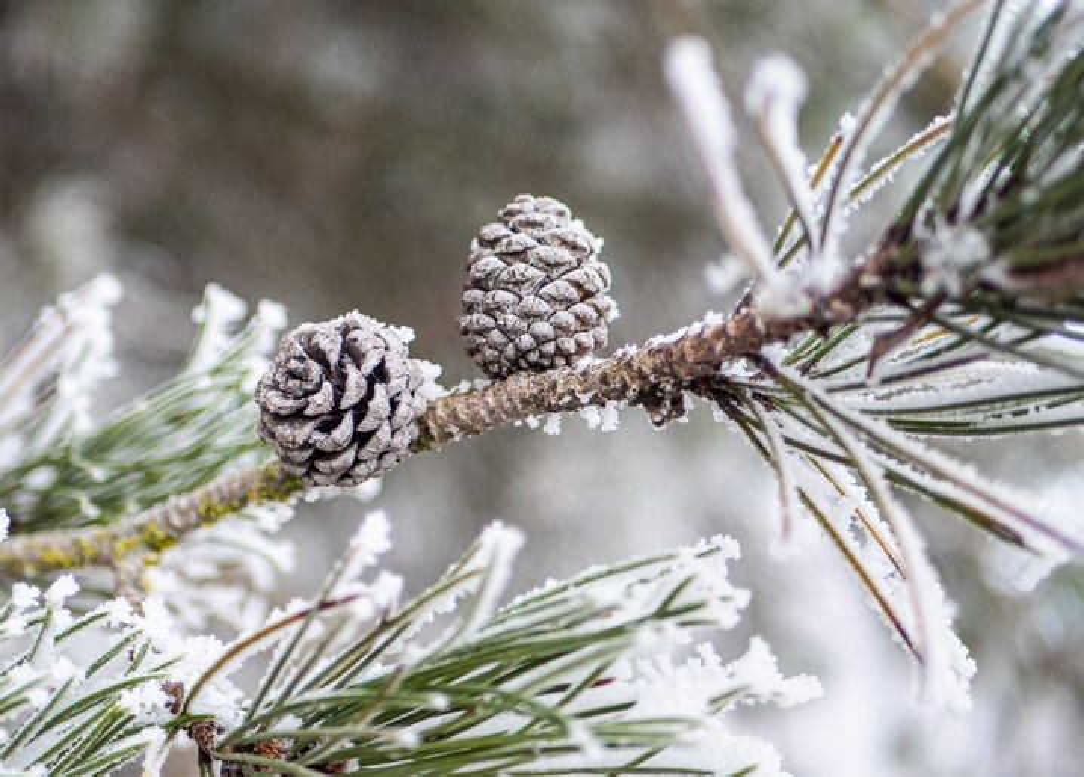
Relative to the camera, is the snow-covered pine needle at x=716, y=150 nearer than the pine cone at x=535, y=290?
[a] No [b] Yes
b
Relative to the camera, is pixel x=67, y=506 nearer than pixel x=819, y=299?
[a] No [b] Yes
a
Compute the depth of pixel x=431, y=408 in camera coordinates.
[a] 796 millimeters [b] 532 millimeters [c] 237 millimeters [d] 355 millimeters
d
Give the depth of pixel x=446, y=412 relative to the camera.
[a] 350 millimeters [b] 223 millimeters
a
